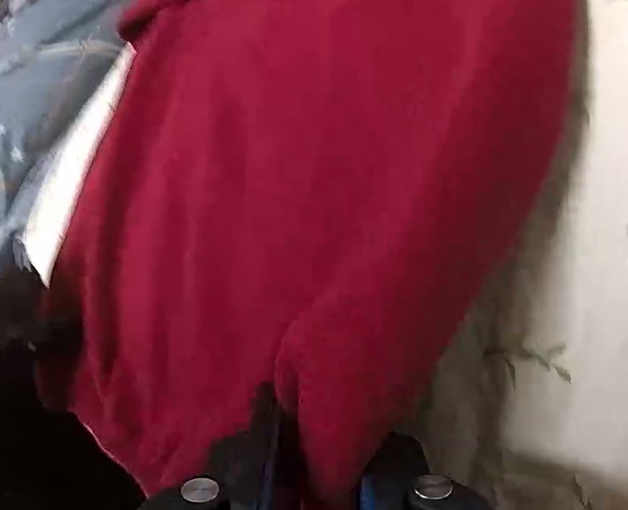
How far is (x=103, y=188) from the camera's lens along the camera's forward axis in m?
0.28

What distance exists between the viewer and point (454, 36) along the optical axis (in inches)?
5.75

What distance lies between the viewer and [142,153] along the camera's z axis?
0.28 metres

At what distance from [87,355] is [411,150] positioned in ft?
0.72

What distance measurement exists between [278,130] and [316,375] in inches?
4.88

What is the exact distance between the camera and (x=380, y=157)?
158 mm

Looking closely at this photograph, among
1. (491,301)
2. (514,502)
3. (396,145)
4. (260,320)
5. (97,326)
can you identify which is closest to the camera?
(514,502)

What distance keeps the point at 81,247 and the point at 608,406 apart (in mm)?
287

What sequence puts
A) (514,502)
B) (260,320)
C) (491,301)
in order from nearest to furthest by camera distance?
(514,502) → (491,301) → (260,320)

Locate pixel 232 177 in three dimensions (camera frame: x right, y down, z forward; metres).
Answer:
(-0.036, -0.034, 0.210)

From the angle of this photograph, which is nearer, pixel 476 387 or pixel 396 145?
pixel 476 387

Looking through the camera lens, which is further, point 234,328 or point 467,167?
point 234,328

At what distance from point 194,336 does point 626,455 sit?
6.35 inches

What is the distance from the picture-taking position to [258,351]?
171mm

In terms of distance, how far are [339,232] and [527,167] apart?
2.59 inches

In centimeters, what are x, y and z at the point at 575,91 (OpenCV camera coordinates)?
(7.9, -5.0, 12.8)

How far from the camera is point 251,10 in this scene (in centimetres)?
26.2

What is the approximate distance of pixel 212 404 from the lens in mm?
177

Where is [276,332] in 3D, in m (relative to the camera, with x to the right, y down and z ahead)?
(-0.013, 0.027, 0.167)

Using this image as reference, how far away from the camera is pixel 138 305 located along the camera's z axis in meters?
0.23

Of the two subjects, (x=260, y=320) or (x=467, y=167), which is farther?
(x=260, y=320)

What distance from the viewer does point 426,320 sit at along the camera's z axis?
4.40 inches

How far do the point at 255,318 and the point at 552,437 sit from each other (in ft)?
0.36
